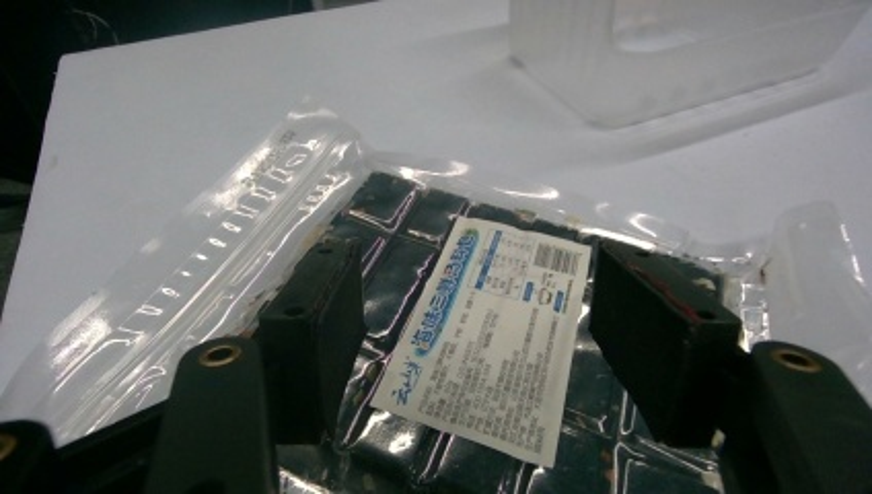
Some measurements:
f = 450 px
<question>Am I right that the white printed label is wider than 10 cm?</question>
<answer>no</answer>
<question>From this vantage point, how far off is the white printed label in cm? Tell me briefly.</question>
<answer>About 17 cm.</answer>
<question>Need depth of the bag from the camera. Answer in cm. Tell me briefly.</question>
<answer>Looks like 21 cm.</answer>
